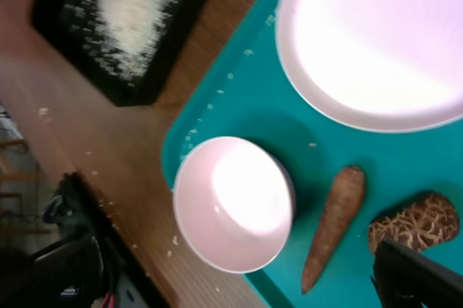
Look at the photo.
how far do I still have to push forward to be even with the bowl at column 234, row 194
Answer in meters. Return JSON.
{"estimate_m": 0.175}

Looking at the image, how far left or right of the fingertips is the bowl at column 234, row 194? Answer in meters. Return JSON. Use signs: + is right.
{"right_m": -0.003}

